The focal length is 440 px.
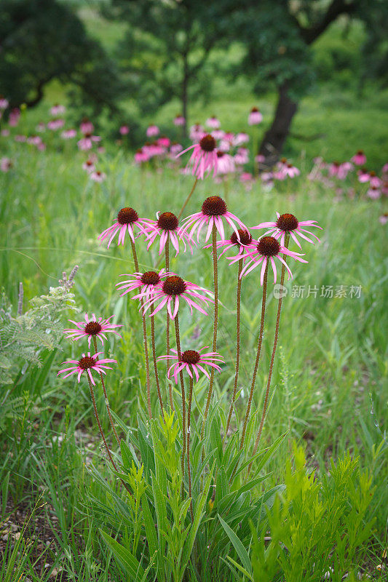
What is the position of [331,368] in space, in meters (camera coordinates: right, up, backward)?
(0.65, -0.37, -2.06)

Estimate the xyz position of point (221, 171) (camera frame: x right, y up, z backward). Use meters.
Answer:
(0.18, 0.80, -2.90)

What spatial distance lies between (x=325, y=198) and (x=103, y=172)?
3122 millimetres

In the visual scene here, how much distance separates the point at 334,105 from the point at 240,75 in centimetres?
1601

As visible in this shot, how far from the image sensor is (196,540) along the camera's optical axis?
111 cm

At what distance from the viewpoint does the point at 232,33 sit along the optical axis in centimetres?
890

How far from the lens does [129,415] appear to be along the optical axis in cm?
164

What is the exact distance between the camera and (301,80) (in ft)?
26.1

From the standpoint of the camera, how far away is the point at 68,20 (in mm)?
9516

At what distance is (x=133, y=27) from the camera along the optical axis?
35.9ft

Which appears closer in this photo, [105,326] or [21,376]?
[105,326]

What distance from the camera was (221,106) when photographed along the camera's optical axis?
867 inches

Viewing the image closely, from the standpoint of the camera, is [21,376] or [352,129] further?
[352,129]

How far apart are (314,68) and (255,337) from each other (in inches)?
348

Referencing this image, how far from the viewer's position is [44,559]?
1.20 m

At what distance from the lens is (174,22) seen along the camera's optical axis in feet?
35.1

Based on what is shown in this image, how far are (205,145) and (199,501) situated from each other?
45.1 inches

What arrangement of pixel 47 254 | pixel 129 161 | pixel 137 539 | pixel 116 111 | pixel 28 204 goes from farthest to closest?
pixel 116 111, pixel 129 161, pixel 28 204, pixel 47 254, pixel 137 539

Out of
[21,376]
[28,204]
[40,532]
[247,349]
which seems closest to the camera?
[40,532]

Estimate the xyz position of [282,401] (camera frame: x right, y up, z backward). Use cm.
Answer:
(34, -43, -169)

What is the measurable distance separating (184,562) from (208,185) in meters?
3.79

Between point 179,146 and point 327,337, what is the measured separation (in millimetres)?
4079

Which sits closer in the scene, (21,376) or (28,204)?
(21,376)
